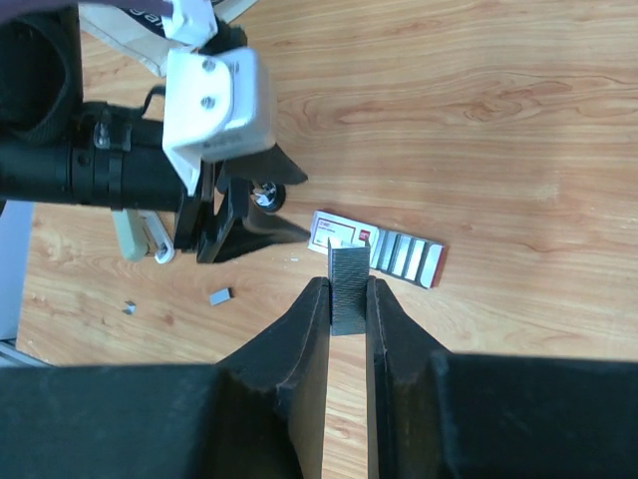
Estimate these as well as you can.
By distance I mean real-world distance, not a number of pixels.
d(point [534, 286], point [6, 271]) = 82 centimeters
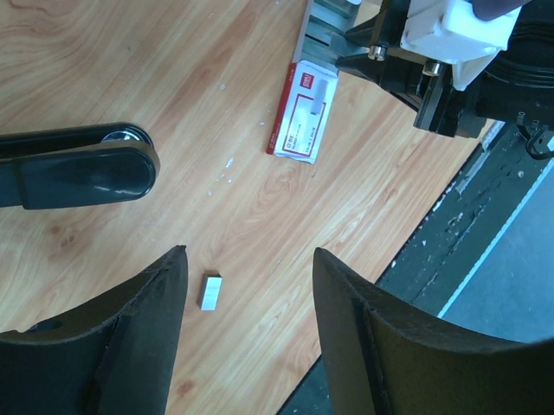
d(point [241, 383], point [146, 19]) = 31 centimeters
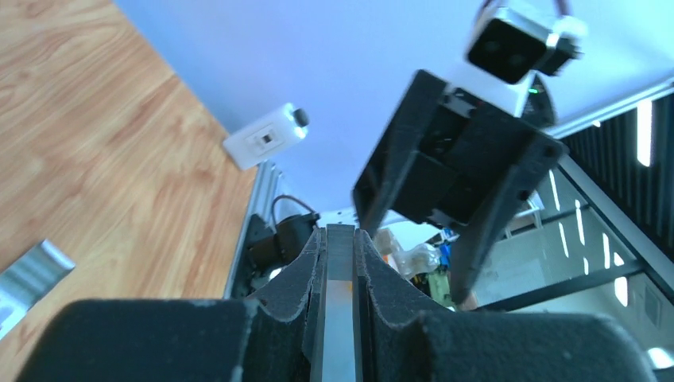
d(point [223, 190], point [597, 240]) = 444 centimeters
